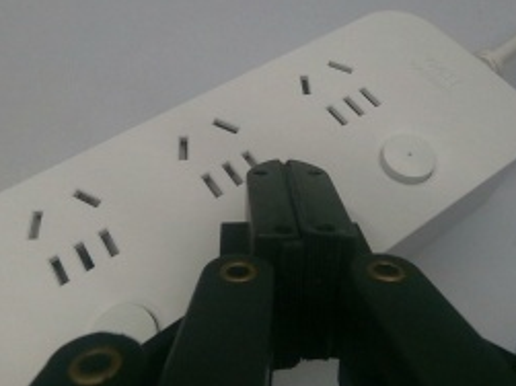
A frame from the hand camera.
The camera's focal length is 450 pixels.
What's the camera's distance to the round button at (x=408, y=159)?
Its depth is about 11.8 centimeters.
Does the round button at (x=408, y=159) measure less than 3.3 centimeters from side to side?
yes
